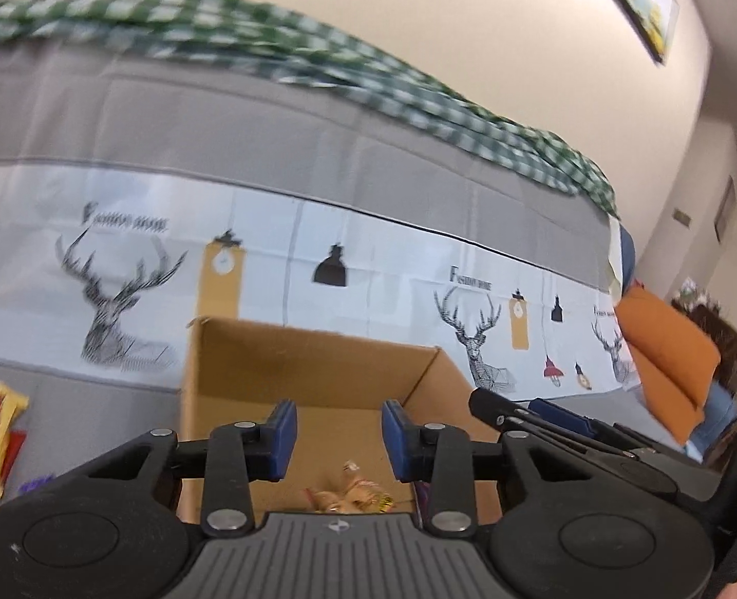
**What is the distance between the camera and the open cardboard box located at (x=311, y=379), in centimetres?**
40.2 cm

